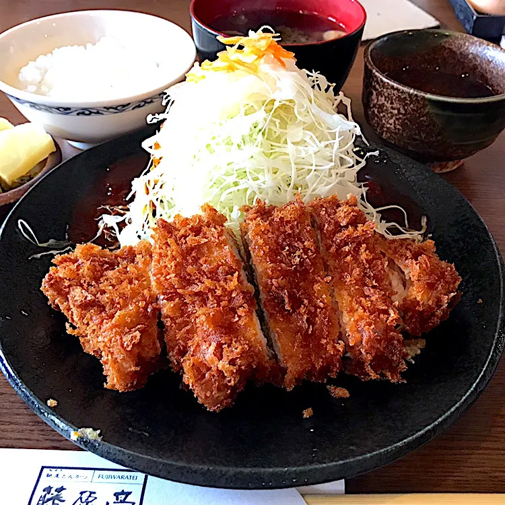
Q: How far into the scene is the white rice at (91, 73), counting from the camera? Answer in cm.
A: That's 51.0 cm.
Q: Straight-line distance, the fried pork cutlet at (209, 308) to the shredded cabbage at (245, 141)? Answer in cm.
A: roughly 11.3 cm
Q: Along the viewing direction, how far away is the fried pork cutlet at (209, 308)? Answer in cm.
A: About 36.2 cm from the camera.
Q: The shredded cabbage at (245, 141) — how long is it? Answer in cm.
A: My estimate is 15.0 cm.
